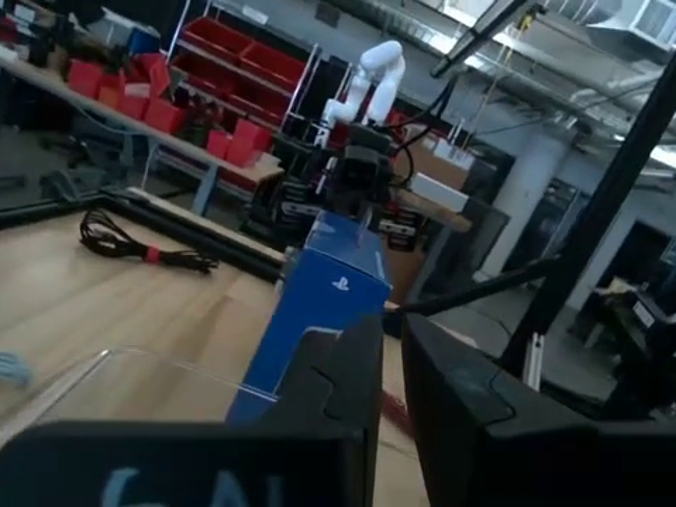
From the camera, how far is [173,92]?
7.628 ft

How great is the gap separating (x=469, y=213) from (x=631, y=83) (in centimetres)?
259.9

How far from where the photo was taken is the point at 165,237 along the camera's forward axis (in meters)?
0.740

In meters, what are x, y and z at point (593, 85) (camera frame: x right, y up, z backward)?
(2.501, 1.648, -4.357)

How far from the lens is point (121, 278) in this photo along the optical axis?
1.823 feet

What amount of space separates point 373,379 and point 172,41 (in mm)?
4920

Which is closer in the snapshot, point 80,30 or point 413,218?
point 413,218

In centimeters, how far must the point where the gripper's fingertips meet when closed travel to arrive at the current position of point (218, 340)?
44.4

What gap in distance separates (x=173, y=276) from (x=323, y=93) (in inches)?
160.62

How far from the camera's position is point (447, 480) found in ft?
0.238

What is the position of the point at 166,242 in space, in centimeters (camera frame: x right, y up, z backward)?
(-26.8, 1.6, -72.4)

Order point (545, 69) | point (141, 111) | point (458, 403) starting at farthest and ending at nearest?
point (545, 69) > point (141, 111) > point (458, 403)

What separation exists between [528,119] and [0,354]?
5.290 meters

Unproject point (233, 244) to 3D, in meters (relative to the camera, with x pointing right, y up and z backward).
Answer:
(-0.182, 0.016, -0.803)

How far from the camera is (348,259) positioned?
30.8 centimetres

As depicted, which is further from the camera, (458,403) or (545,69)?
(545,69)

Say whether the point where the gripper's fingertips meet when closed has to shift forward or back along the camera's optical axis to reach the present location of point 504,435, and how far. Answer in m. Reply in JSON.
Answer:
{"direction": "back", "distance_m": 0.055}

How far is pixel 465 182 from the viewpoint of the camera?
2641 millimetres

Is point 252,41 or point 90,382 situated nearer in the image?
point 90,382

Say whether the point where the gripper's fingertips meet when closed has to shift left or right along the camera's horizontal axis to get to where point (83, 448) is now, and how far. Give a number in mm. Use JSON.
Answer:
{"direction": "left", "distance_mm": 34}

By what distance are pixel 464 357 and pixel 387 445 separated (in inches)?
17.03

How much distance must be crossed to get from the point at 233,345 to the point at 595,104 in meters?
5.086

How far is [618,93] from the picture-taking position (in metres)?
4.300

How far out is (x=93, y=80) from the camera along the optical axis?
216.7cm

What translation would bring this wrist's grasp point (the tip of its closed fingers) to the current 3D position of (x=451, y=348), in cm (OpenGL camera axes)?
(0.7, 0.3, 2.6)

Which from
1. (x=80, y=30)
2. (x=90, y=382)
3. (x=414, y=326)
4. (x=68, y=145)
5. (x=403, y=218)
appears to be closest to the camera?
(x=414, y=326)

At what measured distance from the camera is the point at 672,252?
195.20 inches
